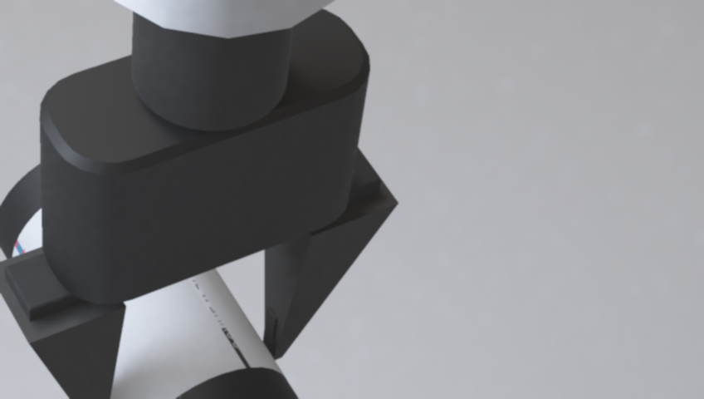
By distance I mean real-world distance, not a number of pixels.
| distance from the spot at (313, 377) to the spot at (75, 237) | 571 millimetres |
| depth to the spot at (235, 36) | 485 millimetres |
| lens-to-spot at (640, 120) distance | 1360 millimetres |
